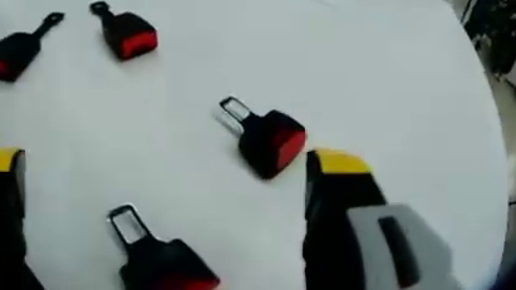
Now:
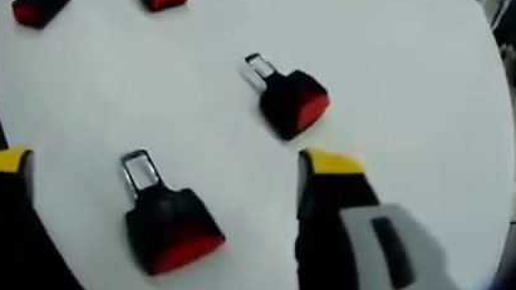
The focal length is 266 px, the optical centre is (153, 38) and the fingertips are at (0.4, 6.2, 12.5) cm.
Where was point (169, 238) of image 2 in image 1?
[166, 285]
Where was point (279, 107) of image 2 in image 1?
[257, 148]
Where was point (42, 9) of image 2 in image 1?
[12, 62]
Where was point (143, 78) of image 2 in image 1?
[120, 130]
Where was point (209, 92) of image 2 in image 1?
[186, 139]
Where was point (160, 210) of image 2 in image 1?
[153, 261]
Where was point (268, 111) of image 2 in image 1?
[247, 153]
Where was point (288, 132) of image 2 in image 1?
[268, 172]
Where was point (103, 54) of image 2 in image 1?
[77, 108]
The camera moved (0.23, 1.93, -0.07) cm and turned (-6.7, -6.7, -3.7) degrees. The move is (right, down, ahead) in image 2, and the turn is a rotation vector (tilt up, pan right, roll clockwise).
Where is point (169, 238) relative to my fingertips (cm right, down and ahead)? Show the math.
In image 1: (166, 285)
Lens distortion: too large to triangulate
Estimated depth ≈ 11.5 cm
Right of the camera ≈ 0.9 cm
Down from the camera ≈ 10.9 cm
Offset = (right, down, depth) - fingertips = (0.9, 10.9, 11.5) - (0.4, 6.2, 12.5) = (0.5, 4.7, -1.0) cm
Between the fingers? no
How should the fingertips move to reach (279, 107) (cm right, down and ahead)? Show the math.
In image 1: (257, 148)
Lens distortion: too large to triangulate
Estimated depth ≈ 18.8 cm
Right of the camera ≈ 9.9 cm
Down from the camera ≈ 5.4 cm
Offset = (right, down, depth) - fingertips = (9.9, 5.4, 18.8) - (0.4, 6.2, 12.5) = (9.5, -0.8, 6.3) cm
Between the fingers? no
